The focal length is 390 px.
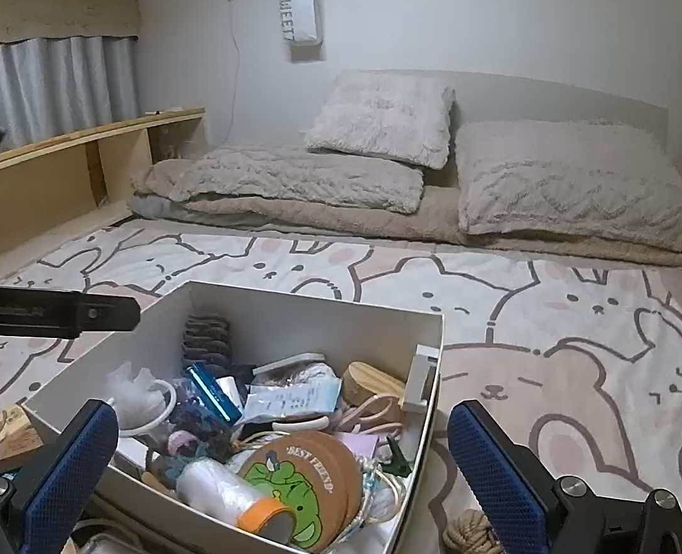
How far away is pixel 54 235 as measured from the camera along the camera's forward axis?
36.27 inches

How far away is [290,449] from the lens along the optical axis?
0.875 feet

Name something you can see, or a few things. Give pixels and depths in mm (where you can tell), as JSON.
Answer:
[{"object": "wooden shelf", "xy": [61, 153]}, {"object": "green frog coaster", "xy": [301, 482], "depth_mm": 246}, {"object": "white box", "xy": [320, 305], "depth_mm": 402}, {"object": "rope knot", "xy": [478, 551]}]

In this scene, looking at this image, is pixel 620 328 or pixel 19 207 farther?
pixel 19 207

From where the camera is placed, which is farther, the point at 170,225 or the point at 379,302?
the point at 170,225

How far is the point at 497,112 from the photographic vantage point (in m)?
1.08

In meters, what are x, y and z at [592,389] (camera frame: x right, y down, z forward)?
(0.318, 0.133, 0.399)

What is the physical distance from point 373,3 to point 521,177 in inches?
29.15

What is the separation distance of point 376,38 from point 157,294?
1022mm

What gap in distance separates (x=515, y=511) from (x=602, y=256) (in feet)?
2.82

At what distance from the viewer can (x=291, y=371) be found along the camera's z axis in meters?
0.41

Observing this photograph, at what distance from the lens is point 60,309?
0.12 metres

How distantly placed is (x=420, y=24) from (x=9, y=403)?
137.6cm

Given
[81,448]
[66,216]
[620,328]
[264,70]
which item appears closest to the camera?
[81,448]

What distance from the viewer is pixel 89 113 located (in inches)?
43.77

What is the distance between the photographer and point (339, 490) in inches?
9.19

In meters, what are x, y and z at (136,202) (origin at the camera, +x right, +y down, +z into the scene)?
(-0.613, -0.234, 1.054)

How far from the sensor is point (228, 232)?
926 mm
